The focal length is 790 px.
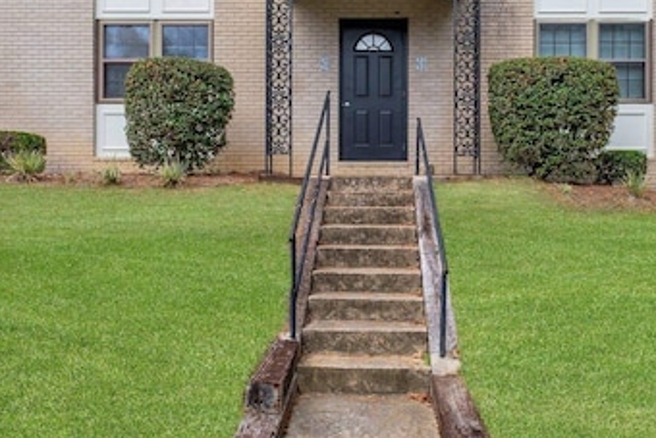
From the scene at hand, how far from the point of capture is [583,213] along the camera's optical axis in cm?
927

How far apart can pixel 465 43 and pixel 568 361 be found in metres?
8.17

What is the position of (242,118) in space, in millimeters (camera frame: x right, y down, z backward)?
(-1385, -1632, -12777)

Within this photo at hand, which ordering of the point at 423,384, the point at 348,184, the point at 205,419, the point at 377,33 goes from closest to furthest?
1. the point at 205,419
2. the point at 423,384
3. the point at 348,184
4. the point at 377,33

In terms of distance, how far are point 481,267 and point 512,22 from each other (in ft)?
22.0

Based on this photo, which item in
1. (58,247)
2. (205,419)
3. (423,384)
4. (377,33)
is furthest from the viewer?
(377,33)

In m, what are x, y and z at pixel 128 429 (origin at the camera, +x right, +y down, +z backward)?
(-1.05, 1.11, -4.28)

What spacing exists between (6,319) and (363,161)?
7.86 meters

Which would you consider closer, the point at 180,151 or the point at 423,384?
the point at 423,384

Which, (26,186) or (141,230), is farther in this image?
(26,186)

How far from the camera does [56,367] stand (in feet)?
16.5

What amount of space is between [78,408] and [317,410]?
1458 millimetres

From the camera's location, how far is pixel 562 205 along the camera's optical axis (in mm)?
9562

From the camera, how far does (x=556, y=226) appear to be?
8.53m

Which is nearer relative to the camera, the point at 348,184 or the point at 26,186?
the point at 348,184

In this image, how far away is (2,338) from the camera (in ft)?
17.7

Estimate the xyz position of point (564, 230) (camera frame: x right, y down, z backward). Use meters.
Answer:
(2.54, 0.12, -8.39)

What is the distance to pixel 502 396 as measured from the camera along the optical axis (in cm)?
474

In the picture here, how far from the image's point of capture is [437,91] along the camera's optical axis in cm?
1274

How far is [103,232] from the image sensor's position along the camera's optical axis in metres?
8.10

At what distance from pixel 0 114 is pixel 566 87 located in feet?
29.3

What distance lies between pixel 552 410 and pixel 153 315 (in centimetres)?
293

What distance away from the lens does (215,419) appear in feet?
14.5
